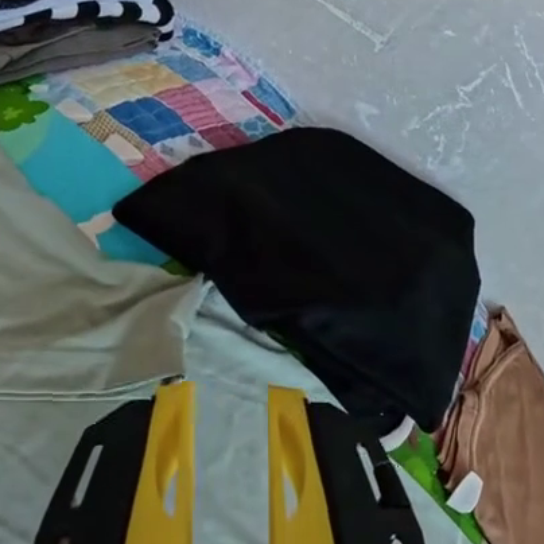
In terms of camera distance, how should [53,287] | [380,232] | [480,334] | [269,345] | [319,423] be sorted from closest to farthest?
[319,423], [53,287], [269,345], [380,232], [480,334]

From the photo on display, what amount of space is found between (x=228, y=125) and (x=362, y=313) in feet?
1.298

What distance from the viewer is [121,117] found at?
466 mm

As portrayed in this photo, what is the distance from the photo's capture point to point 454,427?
1.437 ft

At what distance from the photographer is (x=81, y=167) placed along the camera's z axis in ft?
1.249

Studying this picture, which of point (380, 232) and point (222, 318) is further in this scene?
point (380, 232)

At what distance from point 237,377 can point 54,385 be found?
150mm

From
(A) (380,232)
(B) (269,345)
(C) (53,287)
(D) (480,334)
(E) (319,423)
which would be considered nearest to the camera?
(E) (319,423)

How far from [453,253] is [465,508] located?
0.312 metres

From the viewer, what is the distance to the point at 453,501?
1.185ft

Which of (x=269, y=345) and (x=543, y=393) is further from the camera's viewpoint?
(x=543, y=393)

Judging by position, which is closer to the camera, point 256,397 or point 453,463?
point 256,397

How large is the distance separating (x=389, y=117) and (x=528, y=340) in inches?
18.85

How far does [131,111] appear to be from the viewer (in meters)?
0.483

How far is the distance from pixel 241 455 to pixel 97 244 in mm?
231

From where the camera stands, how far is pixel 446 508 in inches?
14.11

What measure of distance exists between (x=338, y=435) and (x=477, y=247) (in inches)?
26.11

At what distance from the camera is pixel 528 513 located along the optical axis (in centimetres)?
43.0

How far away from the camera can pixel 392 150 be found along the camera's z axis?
2.129 feet

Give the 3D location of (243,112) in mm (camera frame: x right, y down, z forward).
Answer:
(-42, -265, 621)

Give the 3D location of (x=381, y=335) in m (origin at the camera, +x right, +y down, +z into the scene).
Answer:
(0.091, 0.049, 0.308)

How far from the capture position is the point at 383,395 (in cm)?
31.2

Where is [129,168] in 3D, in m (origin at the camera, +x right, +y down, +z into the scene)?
(-0.154, -0.123, 0.415)
